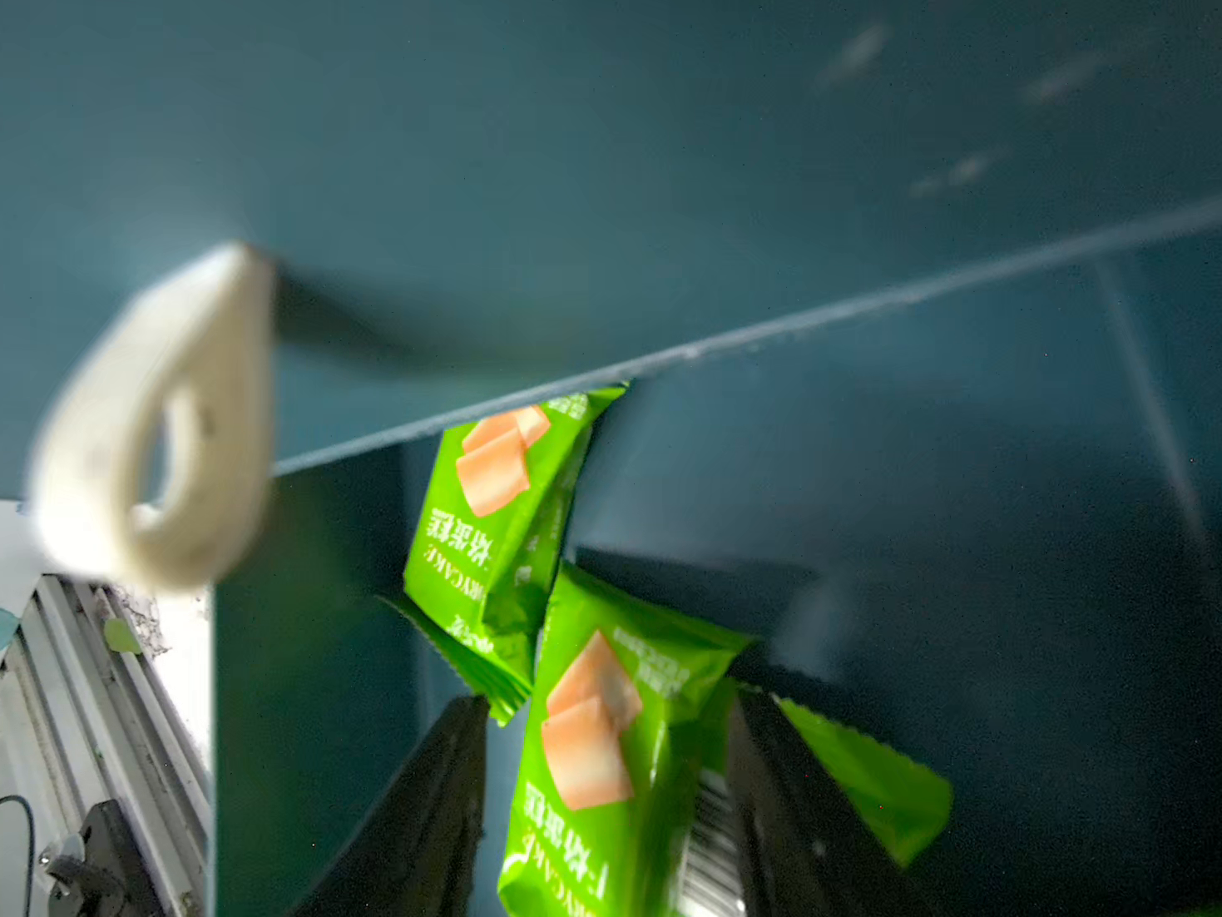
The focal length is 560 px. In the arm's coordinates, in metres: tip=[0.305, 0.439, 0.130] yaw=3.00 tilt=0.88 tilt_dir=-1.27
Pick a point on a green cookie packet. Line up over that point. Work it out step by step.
Green cookie packet: at (591, 749)
Spot straight below the gripper: (606, 729)
Error right in the picture ~ -0.003 m
Error up in the picture ~ -0.003 m
Picture right, in the arm's axes = (cos(yaw), sin(yaw)) = (cos(3.00), sin(3.00)) = (-0.990, 0.141)
Picture up, in the arm's axes = (-sin(yaw), cos(yaw)) = (-0.141, -0.990)
Move = error right * picture right + error up * picture up = -0.003 * (-0.990, 0.141) + (-0.003) * (-0.141, -0.990) = (0.003, 0.003) m
Target = tip + move = (0.305, 0.439) + (0.003, 0.003) = (0.308, 0.442) m
Distance to move = sqrt(0.003**2 + 0.003**2) = 0.004 m
Already lined up (within 0.02 m)? 0.004 < 0.02, so yes
